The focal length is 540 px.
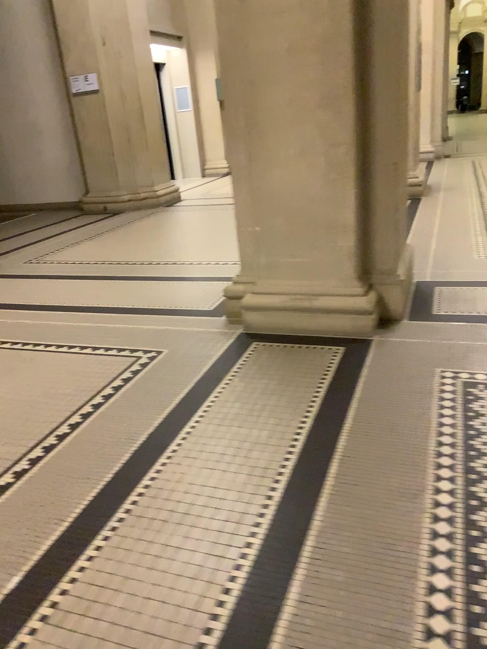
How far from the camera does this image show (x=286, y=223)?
2.78 m

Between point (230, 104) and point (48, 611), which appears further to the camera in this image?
point (230, 104)

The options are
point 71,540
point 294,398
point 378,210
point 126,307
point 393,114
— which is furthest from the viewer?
point 126,307

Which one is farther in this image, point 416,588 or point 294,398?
point 294,398

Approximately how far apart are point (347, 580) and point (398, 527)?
0.79ft

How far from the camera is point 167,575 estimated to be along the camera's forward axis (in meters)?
1.42

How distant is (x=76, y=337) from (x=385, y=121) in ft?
6.69

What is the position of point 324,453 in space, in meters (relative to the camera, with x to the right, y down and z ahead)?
(0.28, 0.47, 1.85)

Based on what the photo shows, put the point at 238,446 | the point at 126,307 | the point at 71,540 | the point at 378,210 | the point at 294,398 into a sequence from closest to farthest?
the point at 71,540 < the point at 238,446 < the point at 294,398 < the point at 378,210 < the point at 126,307

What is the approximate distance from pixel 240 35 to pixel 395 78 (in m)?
0.76

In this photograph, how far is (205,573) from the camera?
141 cm

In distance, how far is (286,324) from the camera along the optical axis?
112 inches

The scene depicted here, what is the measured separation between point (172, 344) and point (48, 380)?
0.65 m

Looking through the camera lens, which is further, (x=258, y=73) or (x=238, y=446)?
(x=258, y=73)

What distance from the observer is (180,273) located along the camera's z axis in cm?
419

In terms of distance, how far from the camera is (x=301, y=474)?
5.78 feet

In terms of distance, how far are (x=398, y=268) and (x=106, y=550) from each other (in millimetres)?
2078

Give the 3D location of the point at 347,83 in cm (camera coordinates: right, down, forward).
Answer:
(49, -108, 250)

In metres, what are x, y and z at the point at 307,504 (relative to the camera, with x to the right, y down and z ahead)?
(0.19, 0.56, 1.63)

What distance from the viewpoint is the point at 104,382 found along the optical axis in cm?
254

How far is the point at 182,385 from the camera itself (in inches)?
96.7

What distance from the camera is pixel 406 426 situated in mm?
1963

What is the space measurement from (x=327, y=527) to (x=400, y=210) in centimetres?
182
